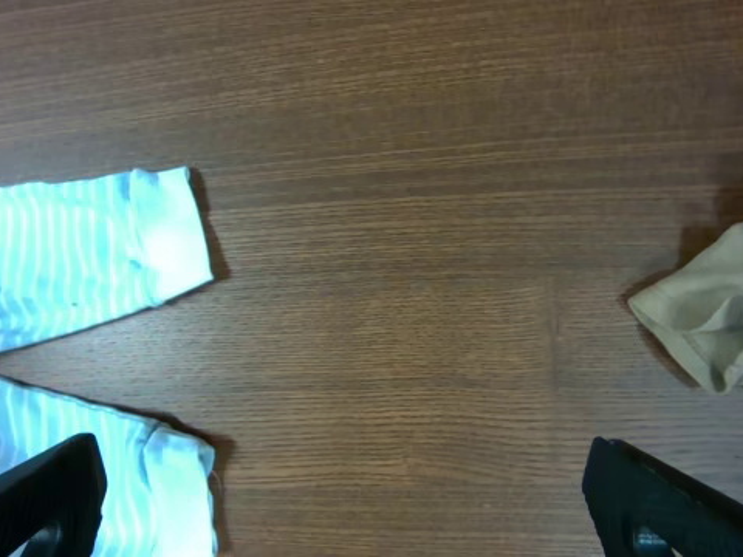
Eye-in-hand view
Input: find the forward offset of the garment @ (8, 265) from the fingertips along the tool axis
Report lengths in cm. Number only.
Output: 19.5
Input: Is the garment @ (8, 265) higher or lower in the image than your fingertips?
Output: higher
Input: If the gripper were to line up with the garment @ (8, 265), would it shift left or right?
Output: left
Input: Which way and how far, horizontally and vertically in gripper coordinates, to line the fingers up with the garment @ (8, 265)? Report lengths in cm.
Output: 20.5 to the left / 4.4 down
